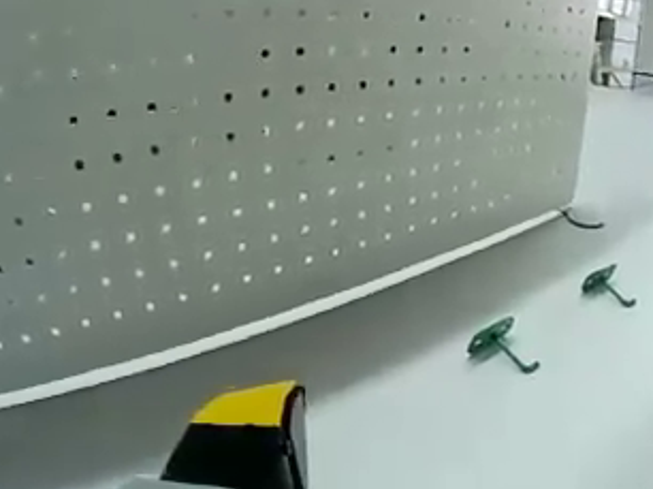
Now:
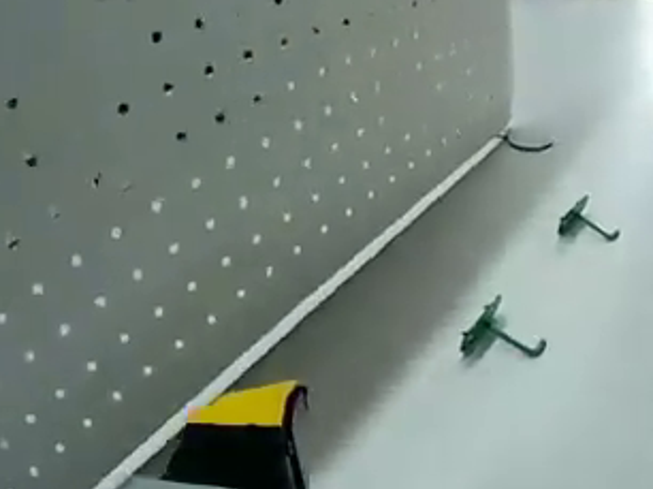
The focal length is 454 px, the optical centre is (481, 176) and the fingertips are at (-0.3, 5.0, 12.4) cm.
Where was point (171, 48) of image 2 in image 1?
[276, 65]
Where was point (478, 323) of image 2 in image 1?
[487, 332]
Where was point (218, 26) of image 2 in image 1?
[318, 58]
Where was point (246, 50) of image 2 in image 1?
[338, 82]
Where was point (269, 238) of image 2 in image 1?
[315, 233]
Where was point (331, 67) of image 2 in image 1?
[402, 114]
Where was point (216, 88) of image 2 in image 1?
[304, 106]
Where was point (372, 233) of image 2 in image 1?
[405, 262]
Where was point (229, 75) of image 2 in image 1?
[317, 99]
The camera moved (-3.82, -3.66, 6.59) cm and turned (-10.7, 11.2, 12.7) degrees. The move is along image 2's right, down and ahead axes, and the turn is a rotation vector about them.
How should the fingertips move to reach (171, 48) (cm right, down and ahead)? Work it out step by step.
In image 1: (276, 65)
Lens distortion: too large to triangulate
Estimated depth: about 17.2 cm
Right of the camera: about -14.7 cm
Down from the camera: about -6.1 cm
Offset = (right, down, depth) - fingertips = (-14.7, -6.1, 17.2) - (-0.3, 5.0, 12.4) = (-14.4, -11.1, 4.8) cm
Would closing now pinch that exact spot? no
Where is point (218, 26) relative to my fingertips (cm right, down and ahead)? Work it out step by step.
In image 1: (318, 58)
Lens distortion: too large to triangulate
Estimated depth: about 19.2 cm
Right of the camera: about -13.2 cm
Down from the camera: about -7.5 cm
Offset = (right, down, depth) - fingertips = (-13.2, -7.5, 19.2) - (-0.3, 5.0, 12.4) = (-12.9, -12.5, 6.8) cm
Would closing now pinch that exact spot? no
